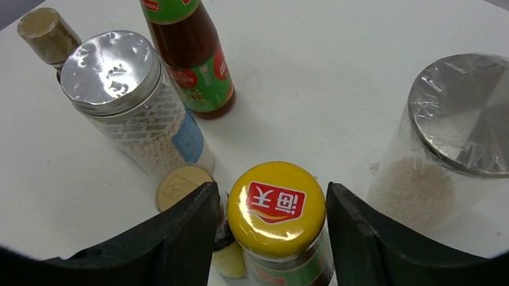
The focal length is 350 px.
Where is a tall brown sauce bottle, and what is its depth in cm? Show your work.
Position in the image: (181, 28)
Endpoints: (148, 28), (204, 7)
Size in the image = √((204 − 148)² + (28 − 7)²) = 60 px
True size ≈ 4.4 cm
Distance from the camera = focal length × true size ÷ size in the image = 350 × 4.4 ÷ 60 = 25.7 cm
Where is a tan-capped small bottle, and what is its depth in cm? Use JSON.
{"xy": [181, 187], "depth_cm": 15.9}
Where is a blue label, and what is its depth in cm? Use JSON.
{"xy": [188, 139], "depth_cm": 26.0}
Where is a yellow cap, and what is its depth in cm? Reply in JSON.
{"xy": [278, 213], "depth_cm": 10.9}
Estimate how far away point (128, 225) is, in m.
0.307
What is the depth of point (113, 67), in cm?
19.9
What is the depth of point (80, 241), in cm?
30.4
